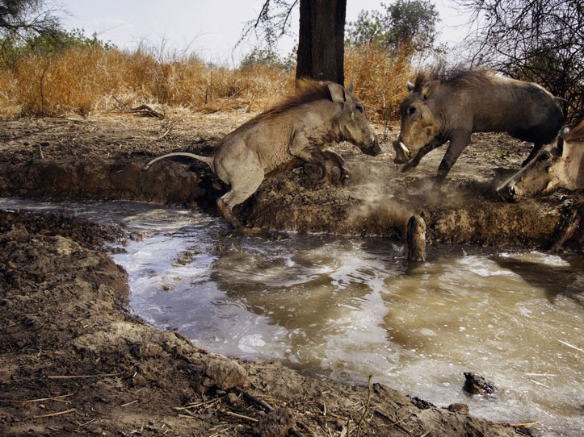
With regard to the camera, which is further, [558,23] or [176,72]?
[176,72]

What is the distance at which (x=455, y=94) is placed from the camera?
5168 mm

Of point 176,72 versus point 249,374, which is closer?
point 249,374

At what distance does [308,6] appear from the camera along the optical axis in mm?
6517

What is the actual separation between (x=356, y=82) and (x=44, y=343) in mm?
7862

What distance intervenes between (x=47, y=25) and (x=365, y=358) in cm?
1608

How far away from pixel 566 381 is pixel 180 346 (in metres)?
1.87

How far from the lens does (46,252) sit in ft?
11.5

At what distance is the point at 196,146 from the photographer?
6749mm

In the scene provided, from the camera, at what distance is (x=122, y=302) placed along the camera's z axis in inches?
131

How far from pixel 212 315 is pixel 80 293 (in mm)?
781

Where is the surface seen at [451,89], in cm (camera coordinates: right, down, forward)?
(155, -125, 521)

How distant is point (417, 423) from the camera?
205 cm

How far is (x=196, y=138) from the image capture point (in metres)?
7.28

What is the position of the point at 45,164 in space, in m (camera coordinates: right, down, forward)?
(-2.72, -0.59, 5.88)

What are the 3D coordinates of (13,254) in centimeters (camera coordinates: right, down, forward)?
(-176, 23, 337)

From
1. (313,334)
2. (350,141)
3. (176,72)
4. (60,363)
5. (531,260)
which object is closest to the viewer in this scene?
(60,363)

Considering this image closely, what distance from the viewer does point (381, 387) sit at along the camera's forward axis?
2.32 m

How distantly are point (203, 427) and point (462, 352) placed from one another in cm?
160

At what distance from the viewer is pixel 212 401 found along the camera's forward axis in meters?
2.05

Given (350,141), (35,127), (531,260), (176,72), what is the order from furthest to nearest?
1. (176,72)
2. (35,127)
3. (350,141)
4. (531,260)

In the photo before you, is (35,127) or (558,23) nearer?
(558,23)

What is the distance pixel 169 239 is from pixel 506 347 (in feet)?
9.52
